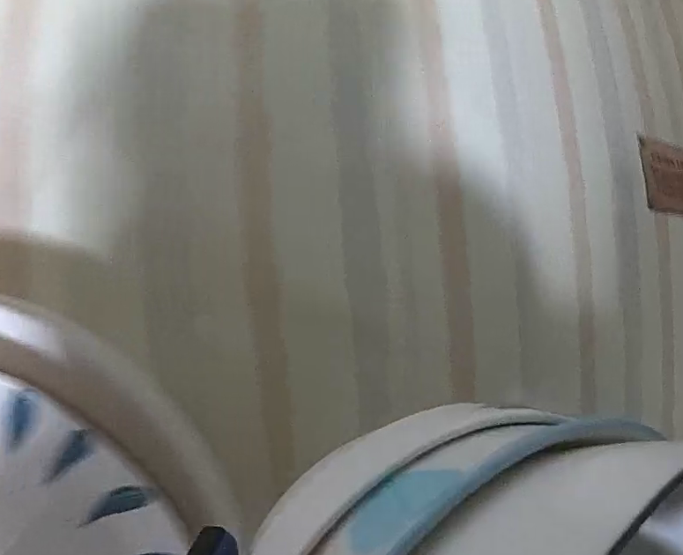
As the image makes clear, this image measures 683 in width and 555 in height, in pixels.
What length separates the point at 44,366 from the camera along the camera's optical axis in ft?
0.455

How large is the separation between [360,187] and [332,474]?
0.145 metres

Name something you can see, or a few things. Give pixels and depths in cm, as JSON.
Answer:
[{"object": "striped cream wall", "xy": [284, 104], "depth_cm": 21.0}]

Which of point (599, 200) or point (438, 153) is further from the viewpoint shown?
point (599, 200)

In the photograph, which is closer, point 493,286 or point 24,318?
point 24,318

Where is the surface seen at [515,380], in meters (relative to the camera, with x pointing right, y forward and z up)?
(0.084, 0.245, -0.048)

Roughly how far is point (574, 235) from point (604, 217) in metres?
0.029

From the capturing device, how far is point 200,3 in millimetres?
199

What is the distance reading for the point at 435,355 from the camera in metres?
0.229

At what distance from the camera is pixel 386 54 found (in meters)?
0.228

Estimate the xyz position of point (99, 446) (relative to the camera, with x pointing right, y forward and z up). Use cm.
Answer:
(-7.5, 14.5, -4.8)

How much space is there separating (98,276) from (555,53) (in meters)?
0.256

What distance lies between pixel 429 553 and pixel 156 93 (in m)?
0.187

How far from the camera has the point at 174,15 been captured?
195 mm

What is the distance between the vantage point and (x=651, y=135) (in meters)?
0.298

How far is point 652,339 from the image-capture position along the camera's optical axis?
0.287 metres

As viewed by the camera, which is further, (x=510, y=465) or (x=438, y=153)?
(x=438, y=153)

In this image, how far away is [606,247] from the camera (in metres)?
0.274
